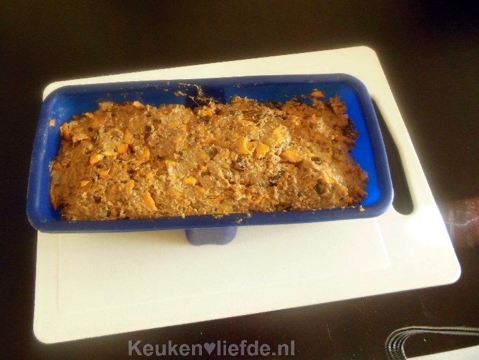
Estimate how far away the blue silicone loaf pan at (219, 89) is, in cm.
33.5
